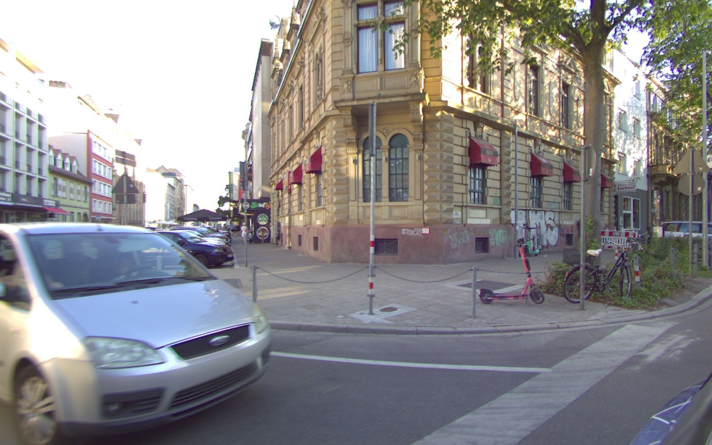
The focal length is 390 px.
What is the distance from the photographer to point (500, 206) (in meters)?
15.3

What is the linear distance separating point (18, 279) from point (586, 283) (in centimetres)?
801

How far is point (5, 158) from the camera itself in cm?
3694

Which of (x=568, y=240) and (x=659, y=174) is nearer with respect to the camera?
(x=568, y=240)

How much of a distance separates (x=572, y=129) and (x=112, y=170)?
75407 mm

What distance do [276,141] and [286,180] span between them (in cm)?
629

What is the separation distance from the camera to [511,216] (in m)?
15.5

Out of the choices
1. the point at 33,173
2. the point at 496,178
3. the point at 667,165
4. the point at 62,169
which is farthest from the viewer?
the point at 62,169

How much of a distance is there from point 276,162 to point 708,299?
24710 millimetres

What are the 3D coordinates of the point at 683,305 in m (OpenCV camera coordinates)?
(6.06, 1.48, 7.28)

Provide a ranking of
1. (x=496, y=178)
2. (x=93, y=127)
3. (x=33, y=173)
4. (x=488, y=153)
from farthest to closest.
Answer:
(x=93, y=127) → (x=33, y=173) → (x=496, y=178) → (x=488, y=153)

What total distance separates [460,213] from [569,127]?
33.6 ft

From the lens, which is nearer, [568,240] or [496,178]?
[496,178]

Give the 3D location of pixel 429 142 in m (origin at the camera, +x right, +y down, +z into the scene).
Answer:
(2.40, -2.52, 12.78)

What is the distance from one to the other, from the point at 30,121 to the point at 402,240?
4777 centimetres

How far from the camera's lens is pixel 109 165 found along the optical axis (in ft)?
226

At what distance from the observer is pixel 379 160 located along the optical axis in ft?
44.0

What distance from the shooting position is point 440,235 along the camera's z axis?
12690 millimetres

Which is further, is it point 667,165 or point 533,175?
point 667,165

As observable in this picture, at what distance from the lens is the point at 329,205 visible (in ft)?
45.6

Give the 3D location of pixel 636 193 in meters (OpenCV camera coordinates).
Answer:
(19.63, -1.98, 27.51)

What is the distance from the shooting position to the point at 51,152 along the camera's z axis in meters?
48.1

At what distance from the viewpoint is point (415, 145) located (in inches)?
508
